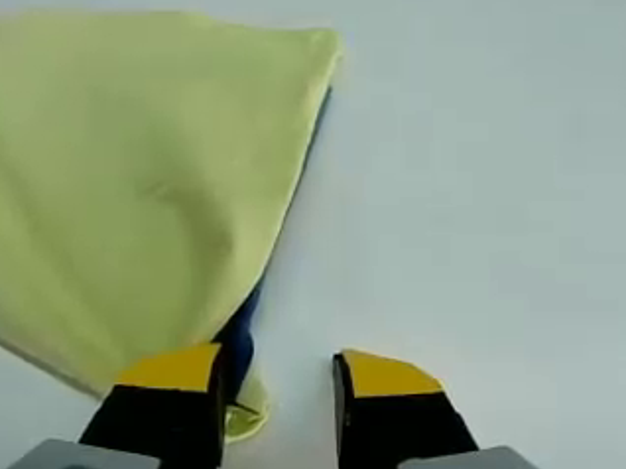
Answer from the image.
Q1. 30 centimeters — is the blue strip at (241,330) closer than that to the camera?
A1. Yes

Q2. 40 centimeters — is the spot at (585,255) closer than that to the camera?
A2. Yes

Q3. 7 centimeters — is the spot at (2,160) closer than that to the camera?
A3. No

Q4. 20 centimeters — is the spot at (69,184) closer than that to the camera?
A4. Yes

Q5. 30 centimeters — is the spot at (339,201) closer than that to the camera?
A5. Yes

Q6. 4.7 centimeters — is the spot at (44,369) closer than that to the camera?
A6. No

